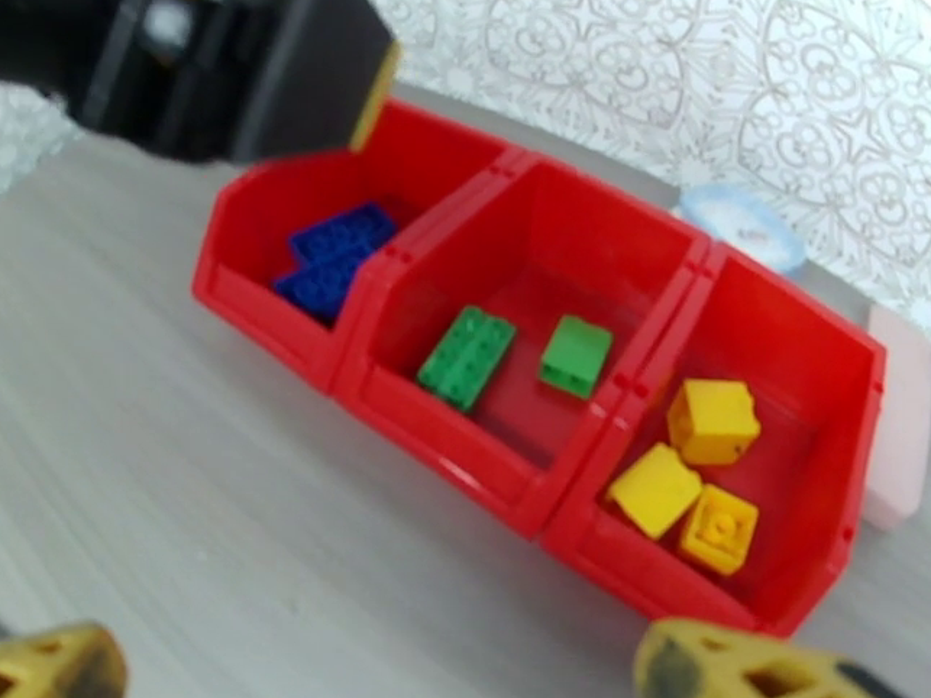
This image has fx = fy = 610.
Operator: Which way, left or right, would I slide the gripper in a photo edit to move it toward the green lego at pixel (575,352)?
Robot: Right
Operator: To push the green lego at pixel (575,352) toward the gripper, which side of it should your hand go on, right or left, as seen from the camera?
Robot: Right
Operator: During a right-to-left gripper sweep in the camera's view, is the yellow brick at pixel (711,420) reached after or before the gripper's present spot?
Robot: Before
